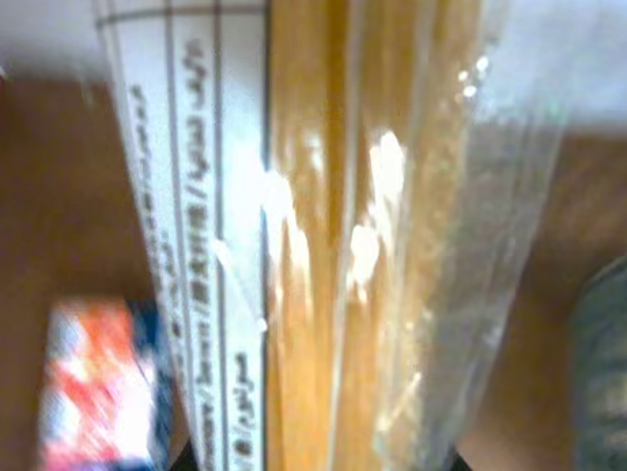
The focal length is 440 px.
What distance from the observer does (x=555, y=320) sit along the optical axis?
1.190ft

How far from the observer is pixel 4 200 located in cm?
41.4

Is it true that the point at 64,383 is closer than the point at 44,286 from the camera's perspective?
Yes

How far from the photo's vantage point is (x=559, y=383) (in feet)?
1.138

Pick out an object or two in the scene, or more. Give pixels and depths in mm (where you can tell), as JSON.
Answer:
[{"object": "spaghetti packet", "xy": [342, 240]}, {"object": "box", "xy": [104, 391], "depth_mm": 308}]

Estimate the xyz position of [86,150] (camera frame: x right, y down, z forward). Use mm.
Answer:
(-212, -80, 428)

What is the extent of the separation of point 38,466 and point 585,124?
20.35 inches

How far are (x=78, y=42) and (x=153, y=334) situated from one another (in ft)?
1.079

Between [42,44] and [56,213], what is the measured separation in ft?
0.623

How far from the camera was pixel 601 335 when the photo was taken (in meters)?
0.337

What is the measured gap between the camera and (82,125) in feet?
1.431

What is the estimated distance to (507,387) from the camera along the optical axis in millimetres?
346

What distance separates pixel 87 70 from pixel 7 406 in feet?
1.035

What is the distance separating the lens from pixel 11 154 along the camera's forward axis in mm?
429

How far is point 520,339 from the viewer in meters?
0.359

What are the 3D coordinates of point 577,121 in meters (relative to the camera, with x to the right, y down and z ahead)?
(0.244, -0.105, 0.392)

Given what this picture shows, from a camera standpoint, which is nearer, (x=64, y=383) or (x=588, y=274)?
(x=64, y=383)

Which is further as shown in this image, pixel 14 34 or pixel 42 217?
pixel 14 34
